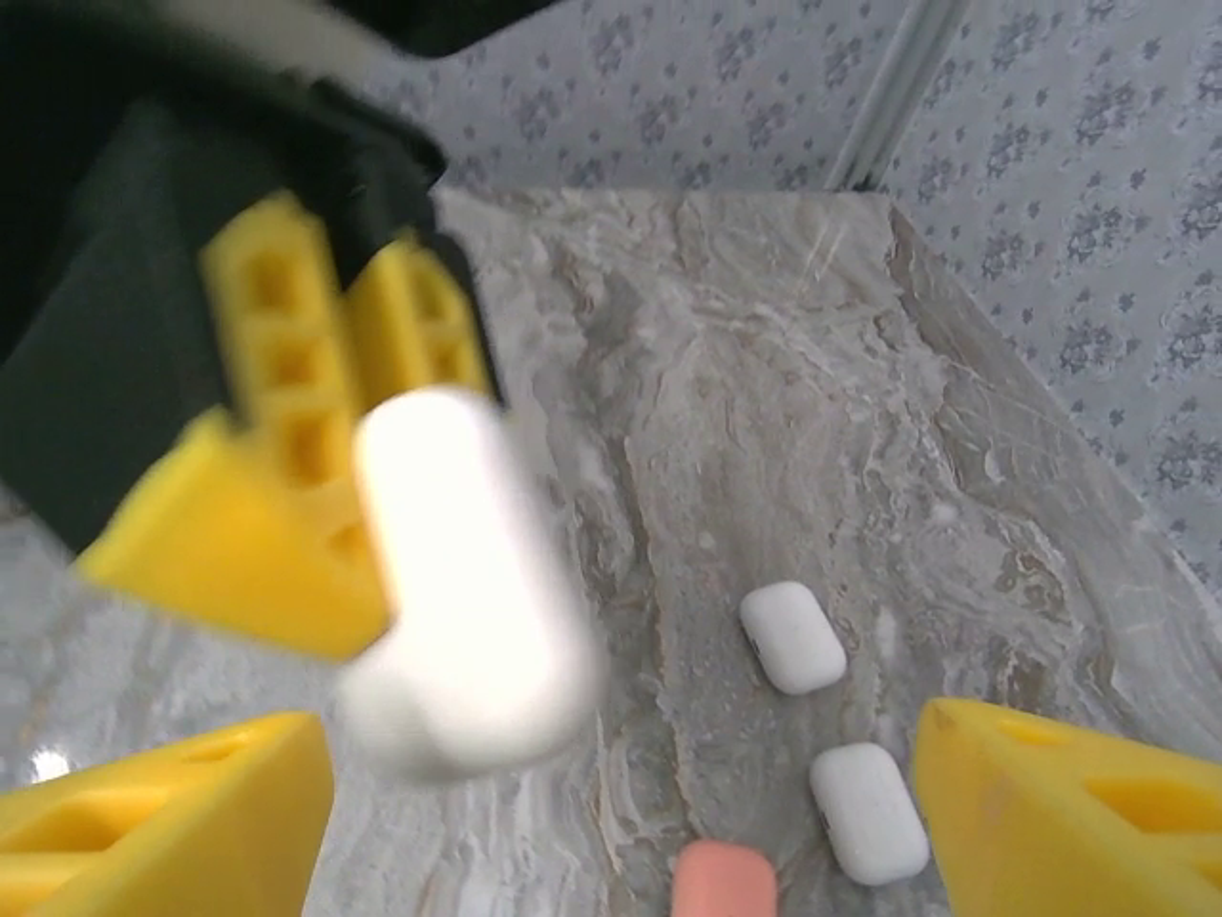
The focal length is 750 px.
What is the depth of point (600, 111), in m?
0.671
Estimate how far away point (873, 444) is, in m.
0.520
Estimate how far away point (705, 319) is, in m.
0.568
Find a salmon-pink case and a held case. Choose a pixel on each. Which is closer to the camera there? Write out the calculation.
Salmon-pink case: pixel (722, 883), depth ≈ 30.9 cm
Held case: pixel (459, 574), depth ≈ 10.3 cm
Comparison: 10.3 < 30.9
Closer: held case
